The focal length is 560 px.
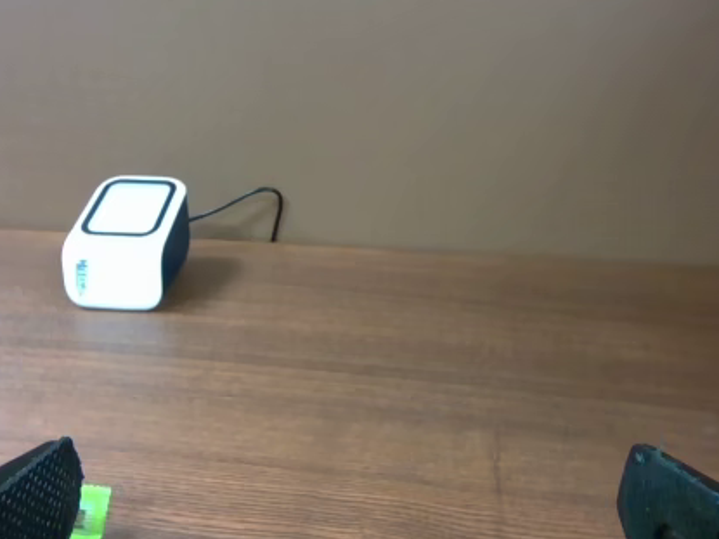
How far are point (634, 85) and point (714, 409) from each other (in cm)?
31.3

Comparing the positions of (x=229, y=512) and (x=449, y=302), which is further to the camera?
(x=449, y=302)

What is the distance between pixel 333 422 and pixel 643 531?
0.301 meters

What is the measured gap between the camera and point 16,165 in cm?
62.4

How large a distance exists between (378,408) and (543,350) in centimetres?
15.4

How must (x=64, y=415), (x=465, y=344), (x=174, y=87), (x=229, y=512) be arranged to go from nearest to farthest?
1. (x=229, y=512)
2. (x=64, y=415)
3. (x=465, y=344)
4. (x=174, y=87)

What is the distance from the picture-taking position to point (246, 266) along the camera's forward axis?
0.578 meters

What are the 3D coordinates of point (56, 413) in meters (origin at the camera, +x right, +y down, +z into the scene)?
(-0.204, 0.097, 0.373)

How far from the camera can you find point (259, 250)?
61.4 centimetres

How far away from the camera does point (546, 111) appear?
560 mm

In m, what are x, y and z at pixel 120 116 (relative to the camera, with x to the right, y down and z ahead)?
(-0.256, -0.163, 0.593)

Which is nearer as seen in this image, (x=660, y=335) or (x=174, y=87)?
(x=660, y=335)

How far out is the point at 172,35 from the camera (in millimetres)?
554

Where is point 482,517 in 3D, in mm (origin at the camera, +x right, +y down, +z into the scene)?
(68, 137, 311)

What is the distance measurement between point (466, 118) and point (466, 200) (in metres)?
0.087

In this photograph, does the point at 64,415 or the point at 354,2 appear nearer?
the point at 64,415

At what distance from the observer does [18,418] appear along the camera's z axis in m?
0.369

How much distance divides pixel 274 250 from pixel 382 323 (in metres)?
0.182

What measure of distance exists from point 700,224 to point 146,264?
22.05 inches

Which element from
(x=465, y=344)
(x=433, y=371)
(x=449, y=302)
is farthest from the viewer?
(x=449, y=302)

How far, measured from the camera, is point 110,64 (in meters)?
0.570

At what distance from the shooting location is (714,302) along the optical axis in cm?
53.9

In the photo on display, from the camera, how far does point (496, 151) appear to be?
58.1cm
